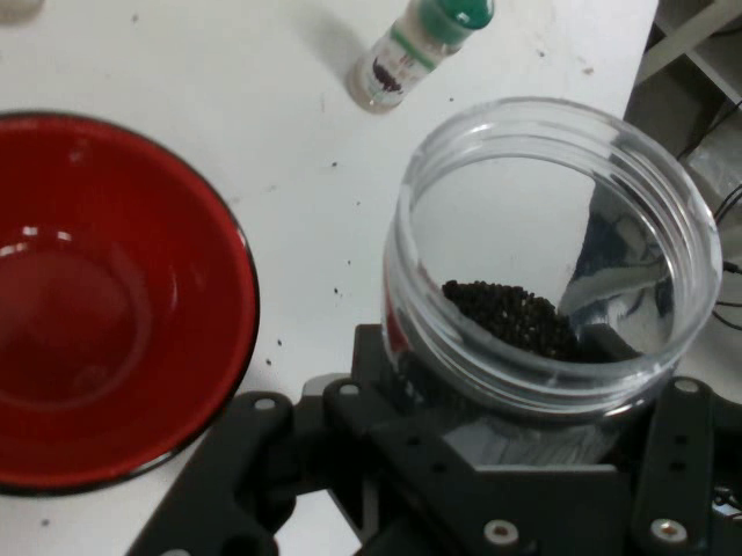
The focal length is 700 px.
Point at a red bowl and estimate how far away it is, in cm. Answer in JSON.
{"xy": [130, 280], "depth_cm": 33.7}
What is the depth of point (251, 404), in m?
0.140
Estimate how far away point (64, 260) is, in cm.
32.7
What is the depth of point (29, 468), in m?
0.258
